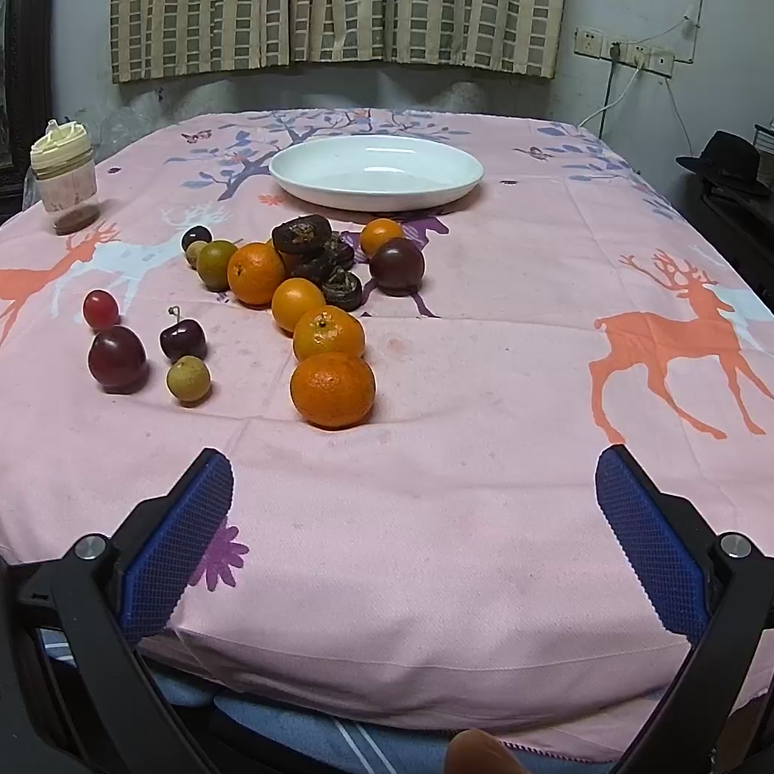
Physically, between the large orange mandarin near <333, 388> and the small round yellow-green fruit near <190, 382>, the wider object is the large orange mandarin.
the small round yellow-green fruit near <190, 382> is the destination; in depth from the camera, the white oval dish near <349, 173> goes closer
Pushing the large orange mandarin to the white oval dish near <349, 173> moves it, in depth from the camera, farther
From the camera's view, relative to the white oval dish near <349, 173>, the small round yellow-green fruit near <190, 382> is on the left.
